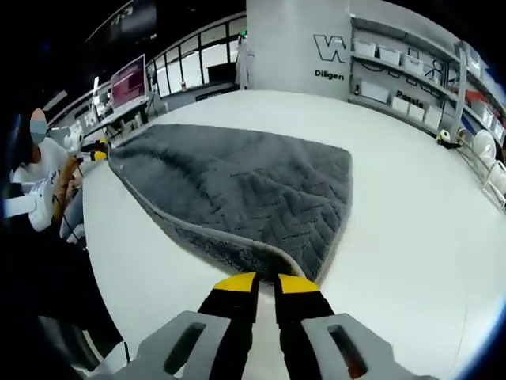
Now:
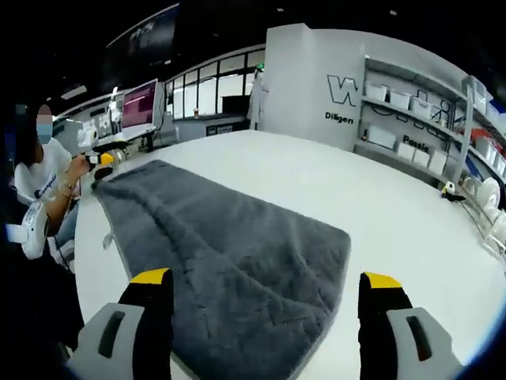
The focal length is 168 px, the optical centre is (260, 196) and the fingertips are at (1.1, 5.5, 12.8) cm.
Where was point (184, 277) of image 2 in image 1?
[199, 192]
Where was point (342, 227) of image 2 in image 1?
[341, 147]
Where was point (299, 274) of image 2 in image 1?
[309, 177]
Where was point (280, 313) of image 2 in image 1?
[298, 202]
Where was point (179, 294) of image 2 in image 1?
[195, 207]
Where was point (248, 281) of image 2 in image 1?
[262, 179]
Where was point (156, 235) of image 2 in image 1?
[167, 171]
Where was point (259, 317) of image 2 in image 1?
[278, 209]
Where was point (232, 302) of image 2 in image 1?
[249, 201]
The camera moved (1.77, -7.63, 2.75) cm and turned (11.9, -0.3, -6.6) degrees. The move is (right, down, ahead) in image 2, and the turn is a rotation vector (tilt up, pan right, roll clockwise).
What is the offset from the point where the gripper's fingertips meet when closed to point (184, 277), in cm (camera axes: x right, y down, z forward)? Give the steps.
In image 1: (199, 192)
Lens distortion: too large to triangulate
Estimated depth ~ 18.4 cm
Right of the camera ~ -9.9 cm
Down from the camera ~ 10.5 cm
Offset = (right, down, depth) - fingertips = (-9.9, 10.5, 18.4) - (1.1, 5.5, 12.8) = (-11.0, 5.0, 5.6) cm
Between the fingers? no
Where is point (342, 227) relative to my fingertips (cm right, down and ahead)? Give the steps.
In image 1: (341, 147)
Lens distortion: too large to triangulate
Estimated depth ~ 29.7 cm
Right of the camera ~ 15.9 cm
Down from the camera ~ 6.0 cm
Offset = (right, down, depth) - fingertips = (15.9, 6.0, 29.7) - (1.1, 5.5, 12.8) = (14.8, 0.5, 16.9) cm
Between the fingers? no
